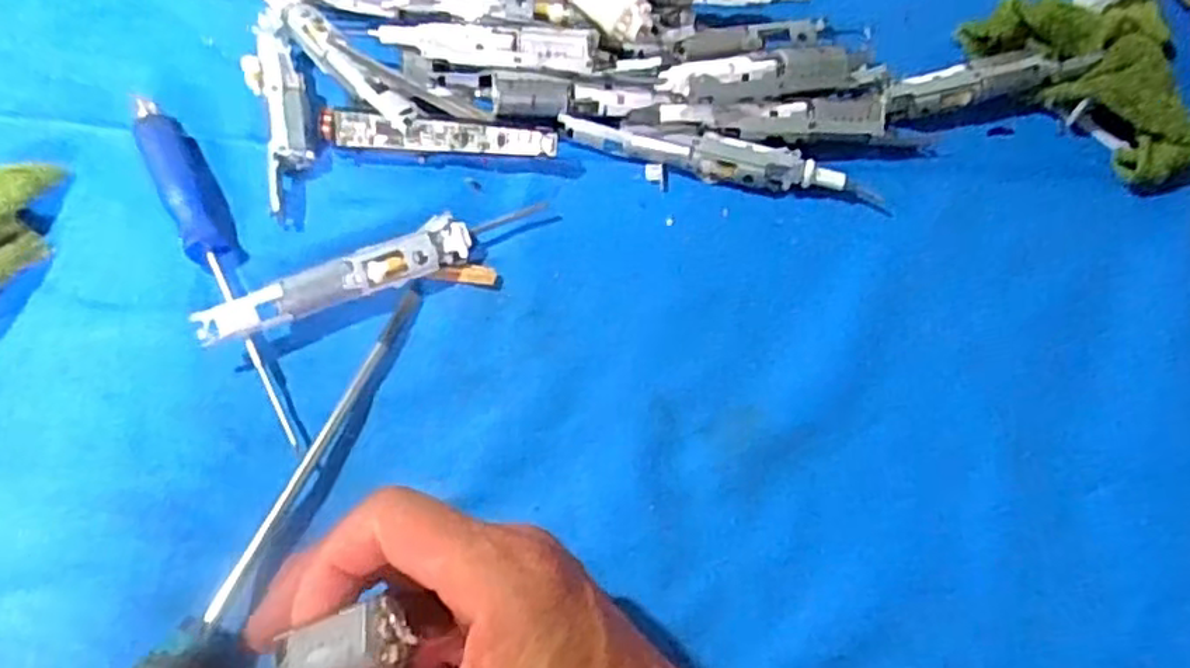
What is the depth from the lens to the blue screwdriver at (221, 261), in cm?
35.6
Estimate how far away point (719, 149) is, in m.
0.381
